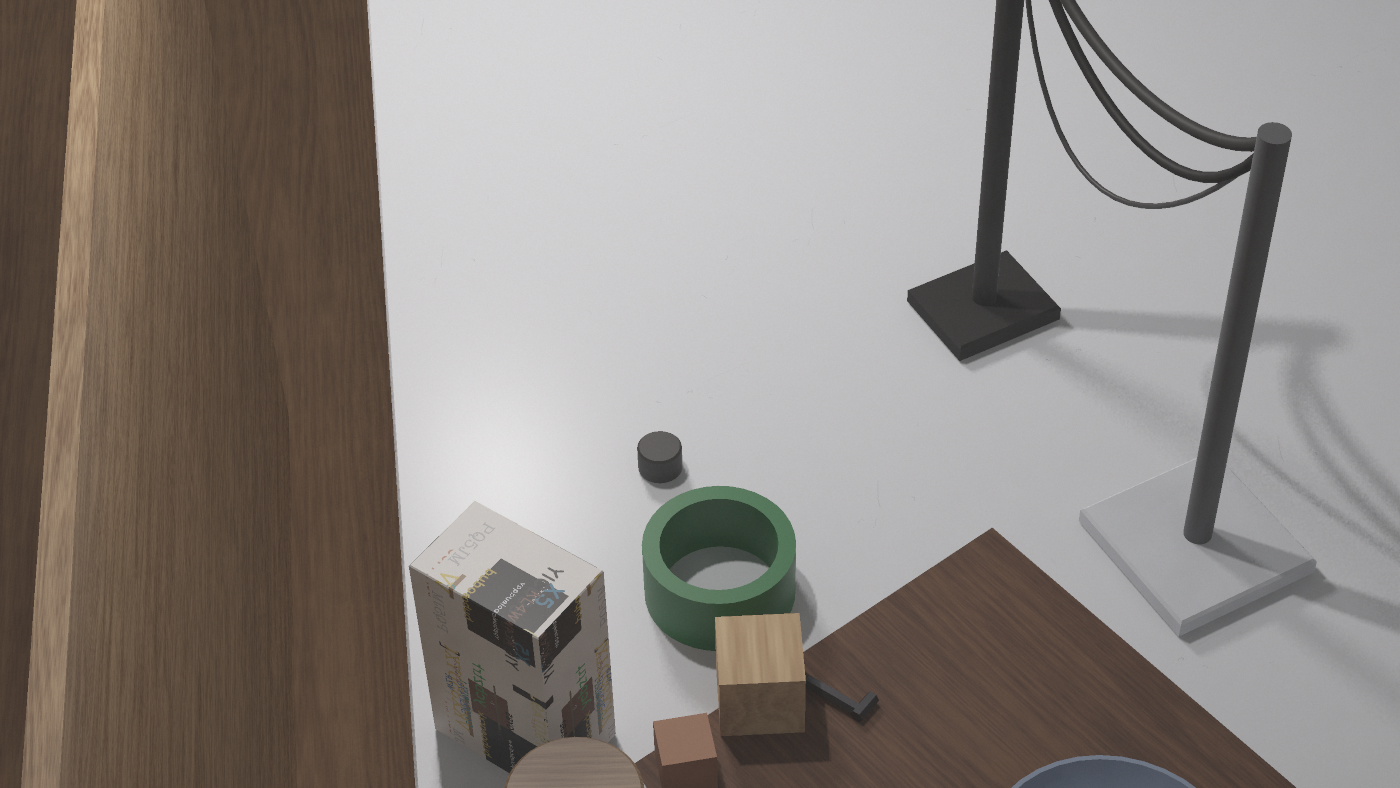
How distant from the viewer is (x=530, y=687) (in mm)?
1437

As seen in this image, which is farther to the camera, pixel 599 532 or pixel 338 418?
pixel 338 418

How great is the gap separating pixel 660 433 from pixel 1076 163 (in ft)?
1.096

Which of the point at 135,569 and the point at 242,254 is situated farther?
the point at 242,254

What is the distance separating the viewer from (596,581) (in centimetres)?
142.6

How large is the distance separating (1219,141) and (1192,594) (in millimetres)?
320

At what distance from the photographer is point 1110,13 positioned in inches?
79.95

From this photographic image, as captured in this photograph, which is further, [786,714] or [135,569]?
[135,569]

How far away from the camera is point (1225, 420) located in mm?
1535

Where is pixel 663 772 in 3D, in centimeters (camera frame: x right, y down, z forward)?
(-2.2, 22.7, 149.1)

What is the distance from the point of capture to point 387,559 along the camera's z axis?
2707 mm

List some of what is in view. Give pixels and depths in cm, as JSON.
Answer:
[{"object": "block", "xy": [760, 674], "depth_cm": 150.8}]

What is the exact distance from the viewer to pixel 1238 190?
73.99 inches

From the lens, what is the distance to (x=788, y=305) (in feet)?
5.916

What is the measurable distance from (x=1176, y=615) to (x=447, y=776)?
471mm

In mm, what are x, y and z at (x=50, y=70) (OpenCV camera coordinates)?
(-862, -430, 3302)

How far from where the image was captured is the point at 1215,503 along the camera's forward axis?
1.594 meters

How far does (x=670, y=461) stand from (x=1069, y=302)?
1.094ft
